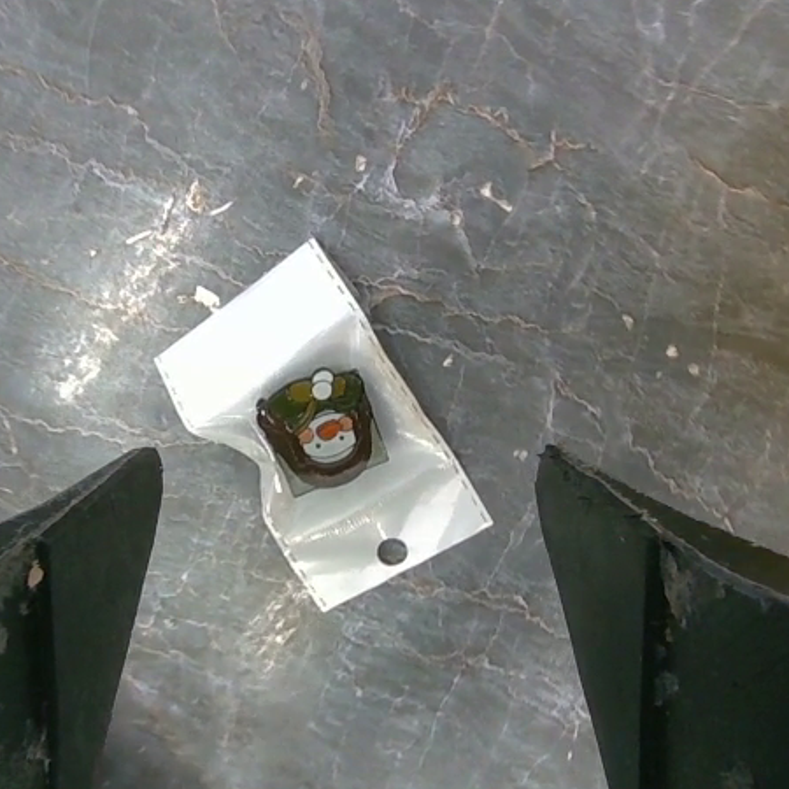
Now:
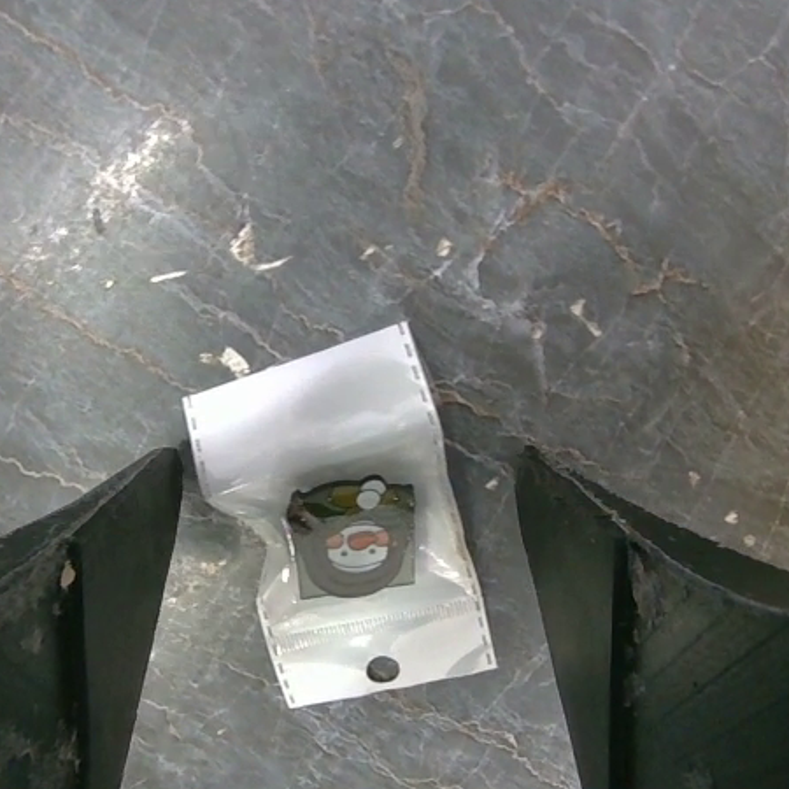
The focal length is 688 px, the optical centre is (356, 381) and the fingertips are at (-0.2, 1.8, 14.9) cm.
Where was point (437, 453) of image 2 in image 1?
[370, 337]
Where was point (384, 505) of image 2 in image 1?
[338, 392]
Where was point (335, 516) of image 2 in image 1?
[299, 413]
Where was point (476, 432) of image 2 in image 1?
[423, 317]
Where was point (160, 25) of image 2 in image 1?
[96, 34]
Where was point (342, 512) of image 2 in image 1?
[304, 408]
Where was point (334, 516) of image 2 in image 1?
[298, 413]
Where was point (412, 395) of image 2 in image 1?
[334, 293]
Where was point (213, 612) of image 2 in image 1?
[229, 527]
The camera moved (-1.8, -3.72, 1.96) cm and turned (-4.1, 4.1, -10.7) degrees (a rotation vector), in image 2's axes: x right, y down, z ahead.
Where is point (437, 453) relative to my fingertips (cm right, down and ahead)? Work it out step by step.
Match in image 1: (370, 337)
Lens distortion: small
With the camera's turn undone = (370, 337) rotated by (4.1, -4.1, 10.7) degrees = (334, 286)
Parallax in y = 286 - 453 = -167 px
Pixels from centre = 286 - 381 = -95 px
Depth = (focal length * move down - pixels from centre * move ahead) / parallax = (688 * (-3.72) - (-95) * 1.96) / (-167) = (-2559.36 - (-186.2)) / (-167) = -2373.16 / (-167) = 14.2 cm
Right of the camera = (x - centre x) * depth / focal length = (437 - 356) * 14.2 / 688 = 1.7 cm
Down from the camera = (y - centre y) * depth / focal length = (453 - 381) * 14.2 / 688 = 1.5 cm
Offset = (right, down, depth) - fingertips = (1.7, 1.5, 14.2) - (-0.2, 1.8, 14.9) = (1.9, -0.3, -0.7) cm
Would the fingertips close on that exact spot? yes
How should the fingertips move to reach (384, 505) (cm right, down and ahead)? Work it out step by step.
Match in image 1: (338, 392)
Lens distortion: small
With the camera's turn undone = (338, 392) rotated by (4.1, -4.1, 10.7) degrees = (292, 335)
Parallax in y = 335 - 505 = -170 px
Pixels from centre = 335 - 381 = -46 px
Depth = (focal length * move down - pixels from centre * move ahead) / parallax = (688 * (-3.72) - (-46) * 1.96) / (-170) = (-2559.36 - (-90.16)) / (-170) = -2469.2 / (-170) = 14.5 cm
Right of the camera = (x - centre x) * depth / focal length = (384 - 356) * 14.5 / 688 = 0.6 cm
Down from the camera = (y - centre y) * depth / focal length = (505 - 381) * 14.5 / 688 = 2.6 cm
Offset = (right, down, depth) - fingertips = (0.6, 2.6, 14.5) - (-0.2, 1.8, 14.9) = (0.8, 0.8, -0.4) cm
Would the fingertips close on that exact spot? yes
